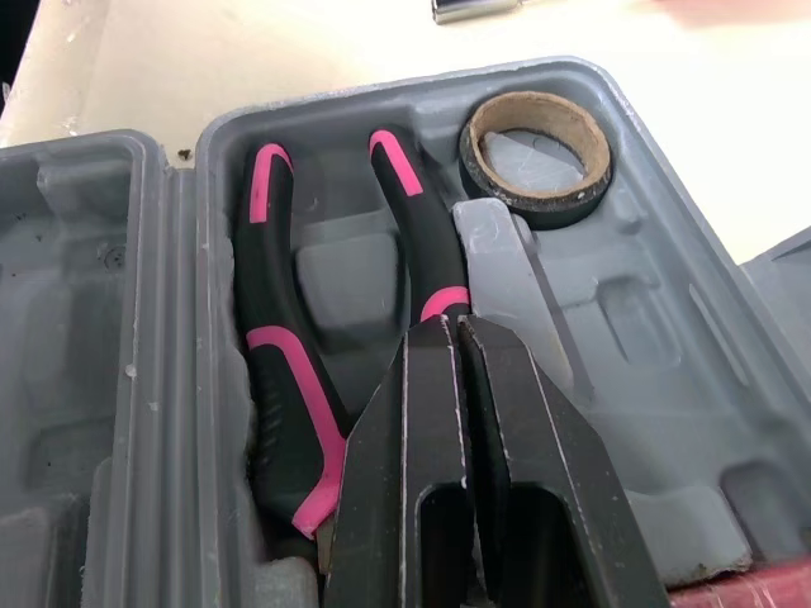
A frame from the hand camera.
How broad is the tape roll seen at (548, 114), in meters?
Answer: Around 0.039 m.
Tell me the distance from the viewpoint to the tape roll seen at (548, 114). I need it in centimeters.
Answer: Around 13.3 cm.
